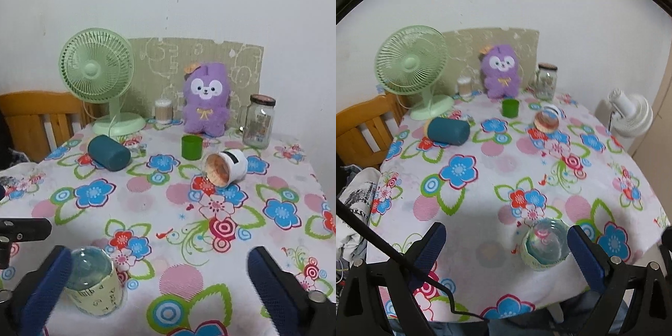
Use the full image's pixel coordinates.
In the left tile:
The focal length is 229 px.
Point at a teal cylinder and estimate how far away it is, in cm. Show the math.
Location: (109, 153)
Edges: (100, 166), (117, 141)
Size in the image = √((117 − 100)² + (166 − 141)²) = 30 px
Actual size ≈ 6.9 cm
Depth = focal length × actual size / size in the image = 229 × 6.9 / 30 = 52.7 cm
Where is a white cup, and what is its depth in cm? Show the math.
Location: (226, 168)
Edges: (222, 151), (229, 184)
Size in the image = √((229 − 222)² + (184 − 151)²) = 34 px
Actual size ≈ 6.3 cm
Depth = focal length × actual size / size in the image = 229 × 6.3 / 34 = 42.4 cm
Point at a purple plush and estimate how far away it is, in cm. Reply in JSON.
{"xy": [206, 99], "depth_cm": 60.6}
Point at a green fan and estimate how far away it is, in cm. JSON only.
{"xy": [98, 71], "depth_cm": 51.9}
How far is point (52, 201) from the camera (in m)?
0.43
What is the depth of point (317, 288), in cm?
25.1
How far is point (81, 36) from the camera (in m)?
0.47
